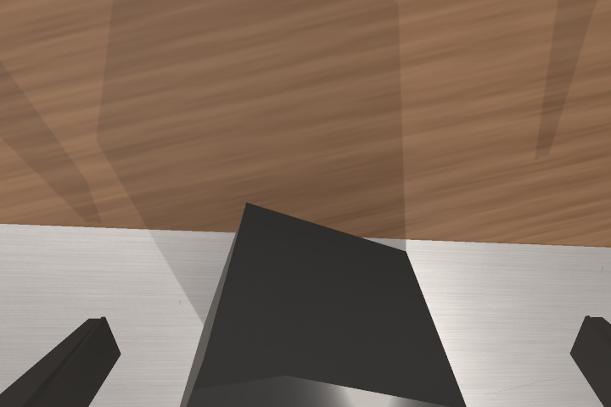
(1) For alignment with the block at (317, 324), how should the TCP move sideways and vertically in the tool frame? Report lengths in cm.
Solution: Left by 0.5 cm, then up by 1.5 cm
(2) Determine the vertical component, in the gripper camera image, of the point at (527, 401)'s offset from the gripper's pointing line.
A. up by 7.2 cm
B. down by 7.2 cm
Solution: B. down by 7.2 cm
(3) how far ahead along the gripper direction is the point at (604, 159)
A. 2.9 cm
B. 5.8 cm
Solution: A. 2.9 cm
